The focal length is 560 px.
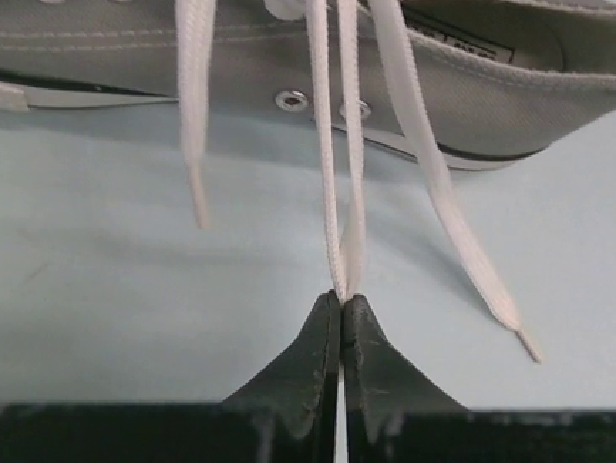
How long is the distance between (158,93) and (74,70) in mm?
22

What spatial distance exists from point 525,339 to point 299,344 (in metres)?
0.141

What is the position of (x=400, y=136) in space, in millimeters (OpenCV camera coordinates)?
(30, -30, 177)

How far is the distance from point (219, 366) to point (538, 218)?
0.135m

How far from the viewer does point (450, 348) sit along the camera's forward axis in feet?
0.695

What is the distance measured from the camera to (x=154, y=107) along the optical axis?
0.189 meters

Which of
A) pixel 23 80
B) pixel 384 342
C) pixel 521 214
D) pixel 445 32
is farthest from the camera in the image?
pixel 521 214

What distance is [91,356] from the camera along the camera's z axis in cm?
19.0

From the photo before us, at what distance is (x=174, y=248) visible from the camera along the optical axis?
19.3 cm

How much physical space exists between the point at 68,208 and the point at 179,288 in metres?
0.044

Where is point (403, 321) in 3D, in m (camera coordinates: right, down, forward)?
(0.036, 0.034, 0.208)

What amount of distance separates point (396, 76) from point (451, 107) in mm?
28

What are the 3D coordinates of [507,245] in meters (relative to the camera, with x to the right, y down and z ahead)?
(0.079, 0.006, 0.214)

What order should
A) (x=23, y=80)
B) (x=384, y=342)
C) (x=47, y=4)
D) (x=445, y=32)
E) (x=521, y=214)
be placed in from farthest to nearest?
(x=521, y=214) → (x=445, y=32) → (x=23, y=80) → (x=47, y=4) → (x=384, y=342)

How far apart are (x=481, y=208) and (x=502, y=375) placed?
68 mm

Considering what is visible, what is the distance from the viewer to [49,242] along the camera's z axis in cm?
18.6

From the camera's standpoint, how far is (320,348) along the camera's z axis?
0.105 m

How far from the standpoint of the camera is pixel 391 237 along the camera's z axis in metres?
0.205

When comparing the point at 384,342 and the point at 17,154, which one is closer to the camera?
the point at 384,342

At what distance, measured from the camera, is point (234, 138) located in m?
0.194

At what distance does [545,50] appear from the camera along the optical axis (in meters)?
0.185

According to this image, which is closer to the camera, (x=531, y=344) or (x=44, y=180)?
(x=44, y=180)

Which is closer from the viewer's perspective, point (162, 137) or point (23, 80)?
point (23, 80)
